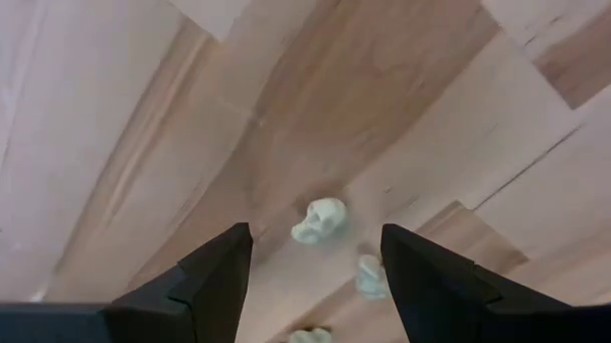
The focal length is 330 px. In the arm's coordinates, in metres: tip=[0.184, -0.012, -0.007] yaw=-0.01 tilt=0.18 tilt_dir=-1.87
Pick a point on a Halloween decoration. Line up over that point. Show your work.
Halloween decoration: at (318, 218)
Where the gripper would land: (320, 220)
Gap right in the image ≈ 0.000 m
Gap up in the image ≈ 0.001 m
Image right, in the arm's axes = (cos(yaw), sin(yaw)) = (cos(-0.01), sin(-0.01)) = (1.000, -0.010)
Image up, in the arm's axes = (-sin(yaw), cos(yaw)) = (0.010, 1.000)
Move = gap right * image right + gap up * image up = 0.000 * (1.000, -0.010) + 0.001 * (0.010, 1.000) = (0.000, 0.001) m
Target = tip + move = (0.184, -0.012) + (0.000, 0.001) = (0.184, -0.011) m
Distance to move = sqrt(0.000^2 + 0.001^2) = 0.001 m
Lined up before moving (within 0.02 m)? 0.001 < 0.02, so yes
